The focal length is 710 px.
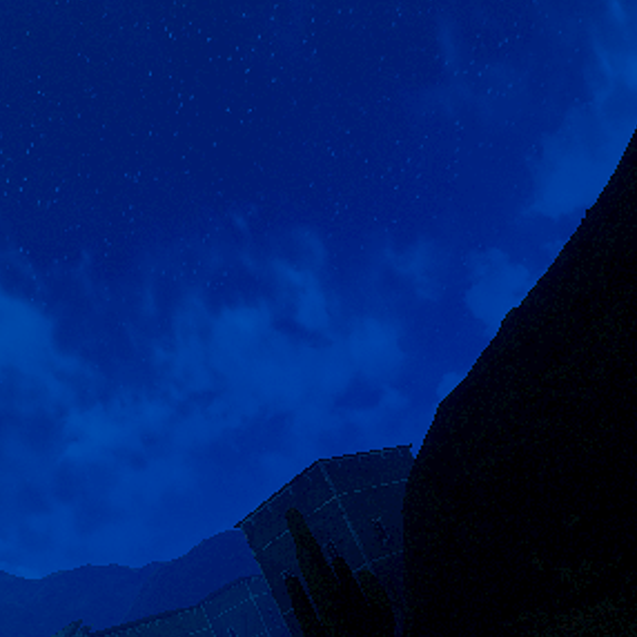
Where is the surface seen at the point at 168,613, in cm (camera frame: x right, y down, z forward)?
(-1317, 2584, 6063)

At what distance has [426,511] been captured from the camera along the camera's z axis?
1491 centimetres

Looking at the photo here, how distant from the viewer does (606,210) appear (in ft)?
50.2

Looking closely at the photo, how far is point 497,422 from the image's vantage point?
14.2m

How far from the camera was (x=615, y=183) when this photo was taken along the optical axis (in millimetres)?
15469

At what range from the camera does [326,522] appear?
37.8 meters

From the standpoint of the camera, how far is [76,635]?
53765mm

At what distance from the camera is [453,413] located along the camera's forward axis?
635 inches

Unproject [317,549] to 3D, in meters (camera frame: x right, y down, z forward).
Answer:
(-0.03, 4.38, 13.08)

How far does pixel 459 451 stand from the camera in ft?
48.5

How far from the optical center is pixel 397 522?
39.1 metres
